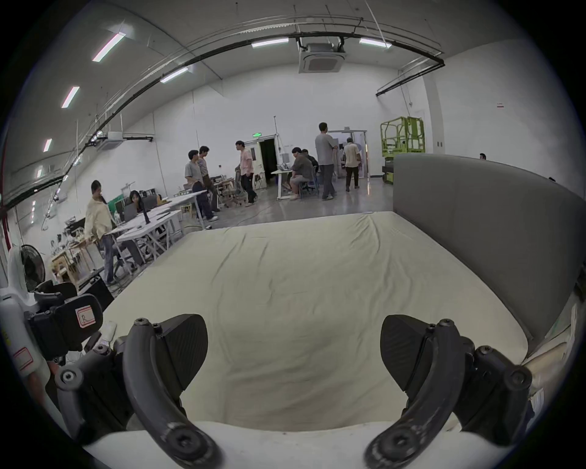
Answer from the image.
The offset in depth of the spot at 247,122 relative to the spot at 295,278 is 524.3 cm.
In this photo, of the spot at 226,161 and the spot at 297,263, the one closer to the camera is the spot at 297,263.
The estimated depth of the spot at 245,131 from the camera is 614.8 cm.
